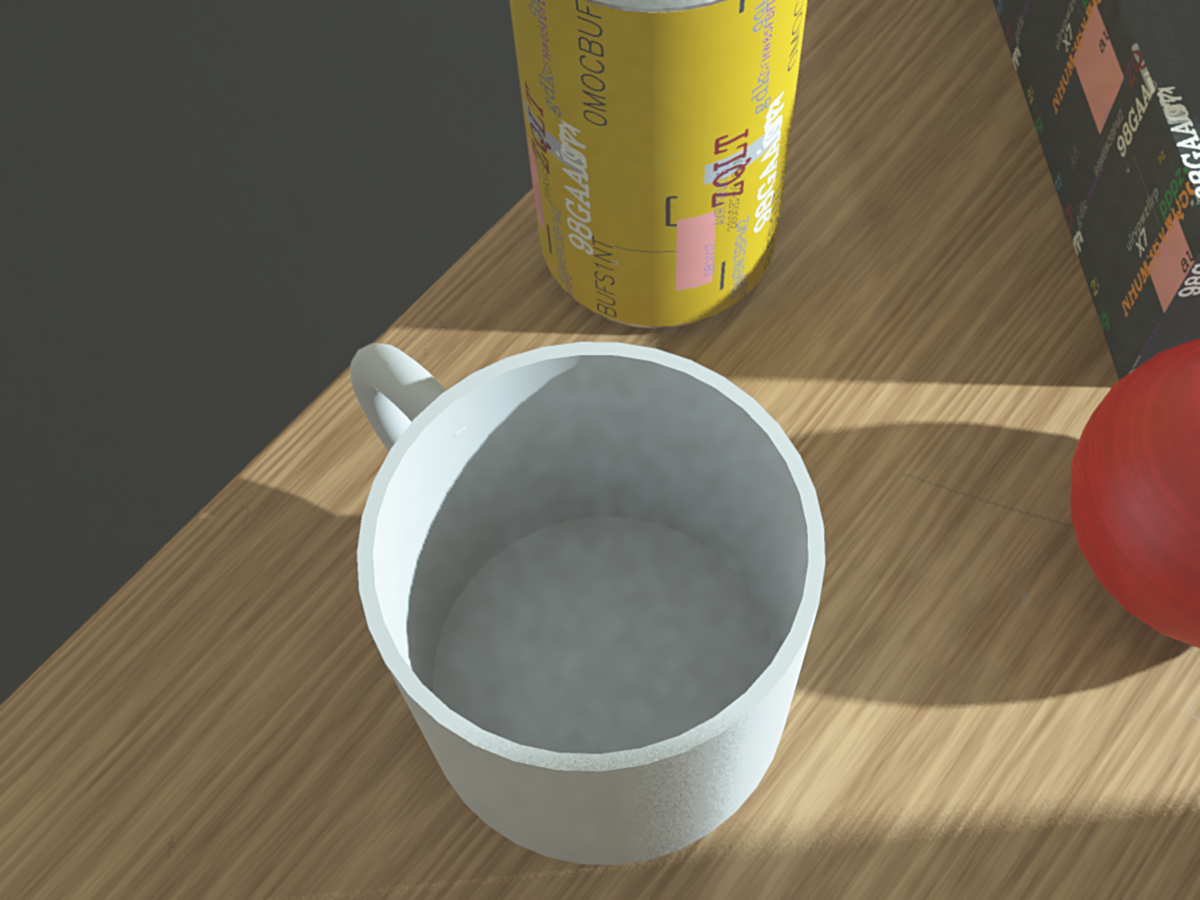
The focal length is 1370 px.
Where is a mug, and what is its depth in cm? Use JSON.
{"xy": [589, 588], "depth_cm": 33.4}
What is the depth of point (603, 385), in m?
0.285
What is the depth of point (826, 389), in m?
0.362
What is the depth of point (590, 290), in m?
0.362
